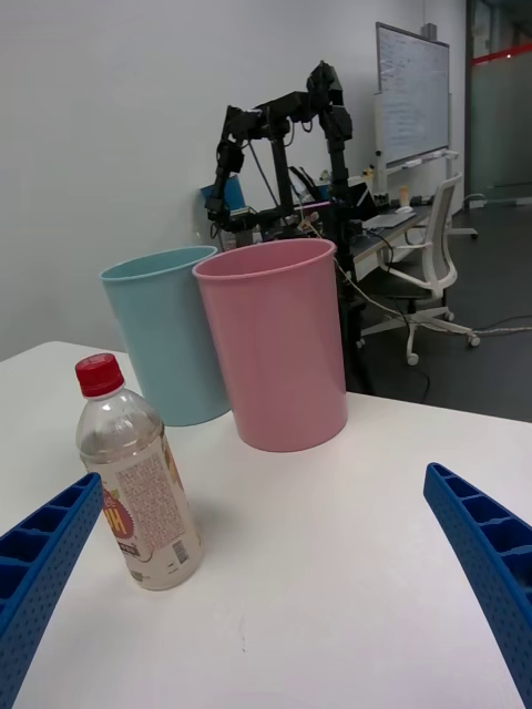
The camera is 0.318 metres above the table.
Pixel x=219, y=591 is 0.000 metres above the table.
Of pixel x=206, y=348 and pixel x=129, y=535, pixel x=129, y=535 is lower.
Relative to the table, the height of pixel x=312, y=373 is 0.098 metres.
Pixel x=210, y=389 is 0.046 metres above the table.
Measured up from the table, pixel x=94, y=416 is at 0.170 metres.
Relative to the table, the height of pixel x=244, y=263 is 0.203 metres.
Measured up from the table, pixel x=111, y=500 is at 0.102 metres.
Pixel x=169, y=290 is 0.197 metres above the table.
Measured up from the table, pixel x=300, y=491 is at 0.000 metres.
